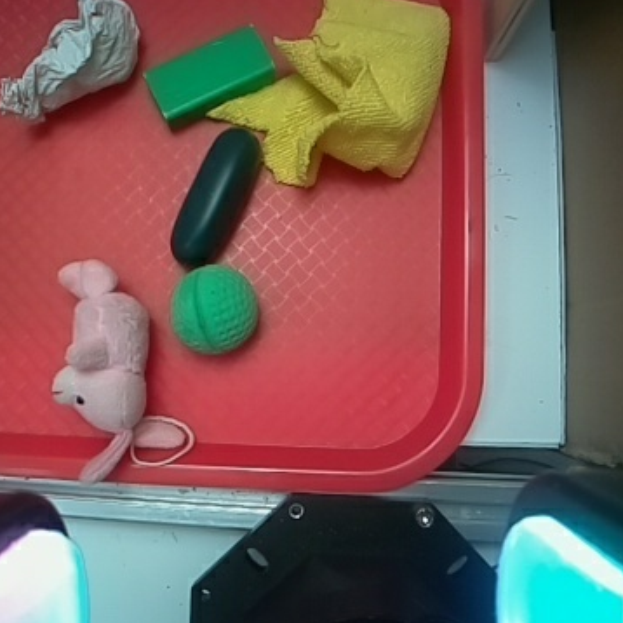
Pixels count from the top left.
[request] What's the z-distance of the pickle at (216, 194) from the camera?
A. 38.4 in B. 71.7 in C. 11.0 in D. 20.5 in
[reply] C.
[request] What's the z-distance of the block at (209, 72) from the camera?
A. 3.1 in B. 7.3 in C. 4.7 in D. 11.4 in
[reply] D.
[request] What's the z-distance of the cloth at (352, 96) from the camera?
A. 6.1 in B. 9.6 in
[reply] B.
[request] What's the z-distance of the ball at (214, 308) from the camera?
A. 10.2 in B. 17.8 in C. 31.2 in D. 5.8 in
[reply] A.
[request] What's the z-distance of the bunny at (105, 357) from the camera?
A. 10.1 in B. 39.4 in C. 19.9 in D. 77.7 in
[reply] A.
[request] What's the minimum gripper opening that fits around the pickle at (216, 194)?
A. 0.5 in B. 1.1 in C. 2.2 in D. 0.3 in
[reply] B.
